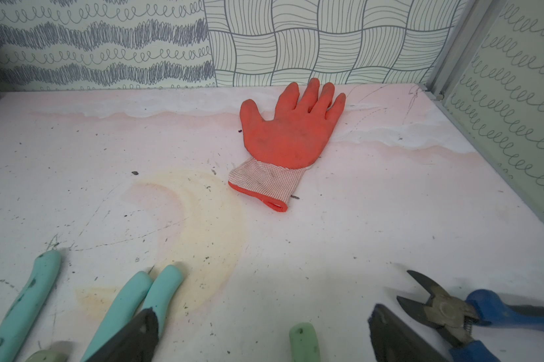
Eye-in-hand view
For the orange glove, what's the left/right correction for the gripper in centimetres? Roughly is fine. Right by 3 cm.
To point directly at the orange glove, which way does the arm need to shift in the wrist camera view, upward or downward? Up.
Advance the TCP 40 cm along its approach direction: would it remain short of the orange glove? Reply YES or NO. NO.
